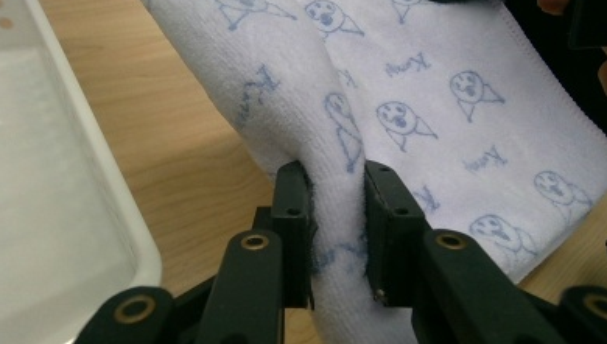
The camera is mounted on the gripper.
camera-to-surface at 533,153 distance: 161mm
camera range to the surface at 360,98: 130mm
the surface at 394,5 z distance from camera: 170mm
the surface at 290,52 observed depth: 95mm
